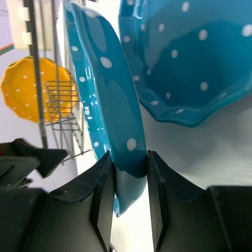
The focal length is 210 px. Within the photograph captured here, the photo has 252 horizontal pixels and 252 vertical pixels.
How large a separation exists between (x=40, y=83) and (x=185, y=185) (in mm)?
366

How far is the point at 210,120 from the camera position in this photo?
16.9cm

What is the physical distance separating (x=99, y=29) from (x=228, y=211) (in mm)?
116

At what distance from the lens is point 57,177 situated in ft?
2.672

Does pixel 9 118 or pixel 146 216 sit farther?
pixel 9 118

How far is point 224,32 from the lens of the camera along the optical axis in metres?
0.138

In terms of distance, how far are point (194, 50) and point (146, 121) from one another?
0.119 meters

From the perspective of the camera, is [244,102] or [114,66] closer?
[114,66]

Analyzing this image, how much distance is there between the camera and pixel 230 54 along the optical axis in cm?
13.6

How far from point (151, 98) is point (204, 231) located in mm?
189

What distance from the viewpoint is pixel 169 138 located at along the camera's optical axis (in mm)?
225

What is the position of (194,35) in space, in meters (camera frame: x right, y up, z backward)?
(0.055, 0.073, -0.164)

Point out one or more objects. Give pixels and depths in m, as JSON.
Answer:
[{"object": "yellow plate", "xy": [31, 87], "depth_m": 0.562}]

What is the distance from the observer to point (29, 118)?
1.967ft

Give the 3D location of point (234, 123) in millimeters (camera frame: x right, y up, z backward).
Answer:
(79, 2, -149)

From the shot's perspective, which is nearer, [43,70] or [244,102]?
[244,102]

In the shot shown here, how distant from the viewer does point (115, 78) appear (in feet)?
0.383

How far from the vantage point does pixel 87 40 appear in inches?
4.50
